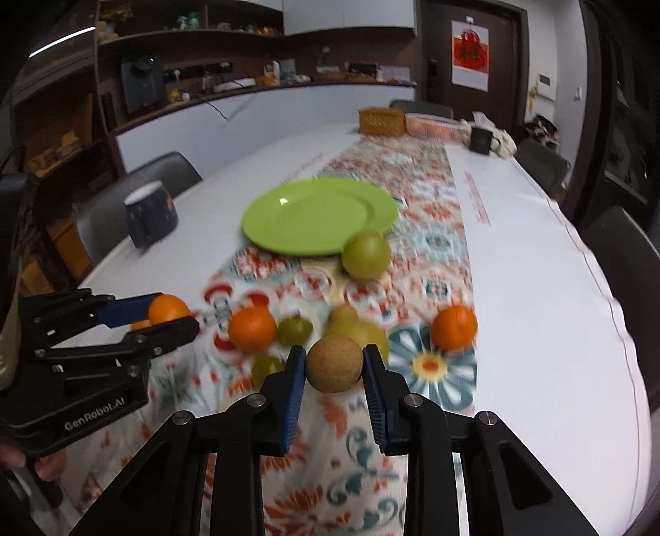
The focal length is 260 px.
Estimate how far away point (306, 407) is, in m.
0.171
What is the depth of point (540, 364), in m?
0.174
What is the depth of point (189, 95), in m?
0.982
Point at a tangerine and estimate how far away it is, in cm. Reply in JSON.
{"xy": [454, 324], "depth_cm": 17.9}
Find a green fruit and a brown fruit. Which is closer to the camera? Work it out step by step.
Green fruit: at (365, 255), depth ≈ 23.4 cm
Brown fruit: at (333, 365), depth ≈ 10.0 cm
Depths: 10.0 < 23.4
Answer: brown fruit
